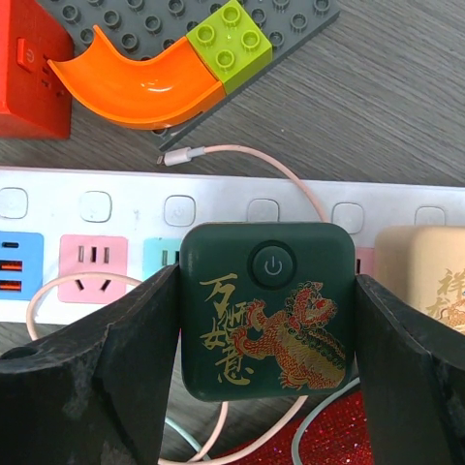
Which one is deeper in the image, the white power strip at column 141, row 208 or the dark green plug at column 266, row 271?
The white power strip.
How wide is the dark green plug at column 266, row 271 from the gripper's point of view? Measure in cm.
5.4 cm.
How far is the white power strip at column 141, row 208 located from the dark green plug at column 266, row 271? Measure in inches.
4.1 in.
